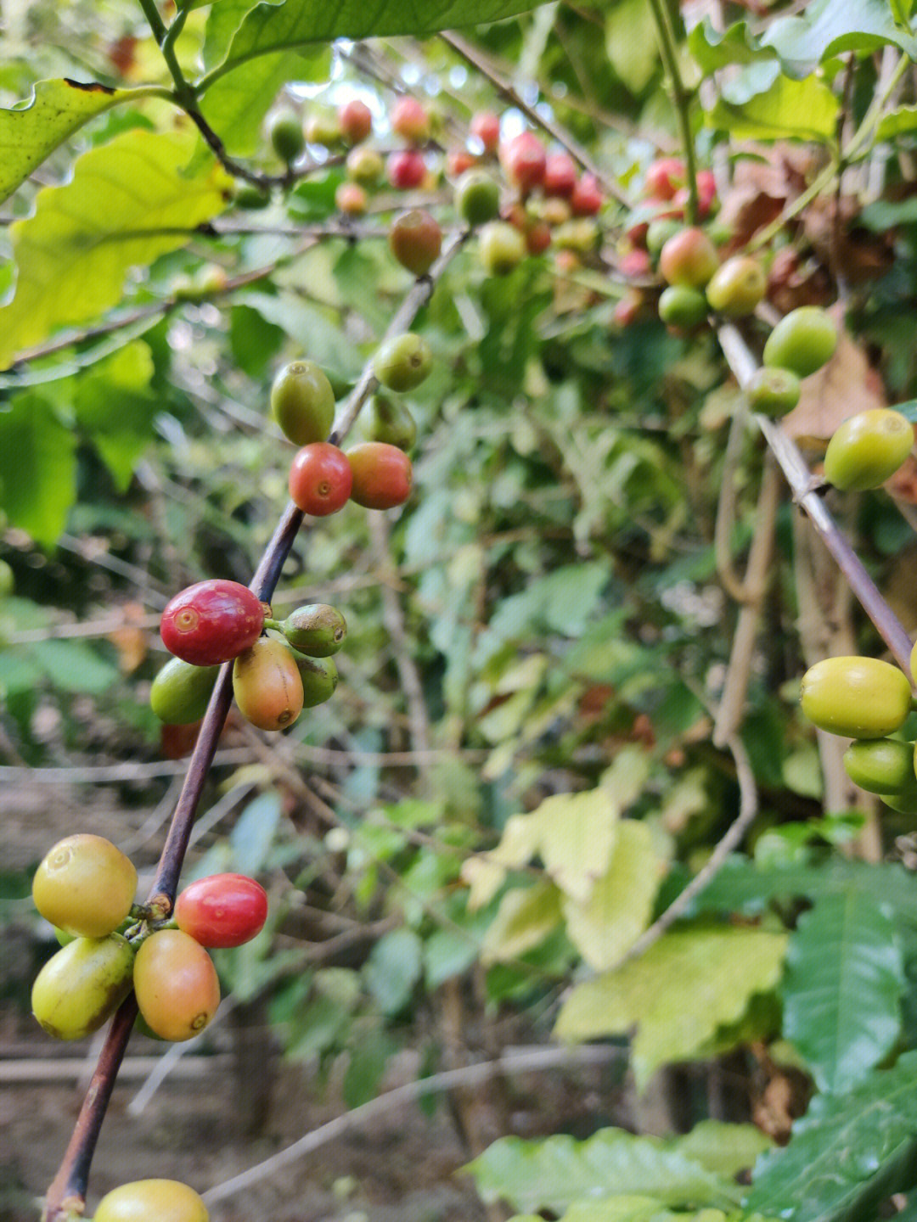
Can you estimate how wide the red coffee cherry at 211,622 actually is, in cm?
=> Approximately 1.2 cm
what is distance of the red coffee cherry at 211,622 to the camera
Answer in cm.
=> Approximately 14.2 cm
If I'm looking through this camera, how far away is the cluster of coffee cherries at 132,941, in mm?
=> Approximately 143 mm
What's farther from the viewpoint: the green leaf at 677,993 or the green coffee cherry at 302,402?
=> The green leaf
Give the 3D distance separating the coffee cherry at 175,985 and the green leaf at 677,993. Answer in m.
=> Approximately 0.239 m
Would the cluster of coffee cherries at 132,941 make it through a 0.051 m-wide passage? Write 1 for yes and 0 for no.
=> 1
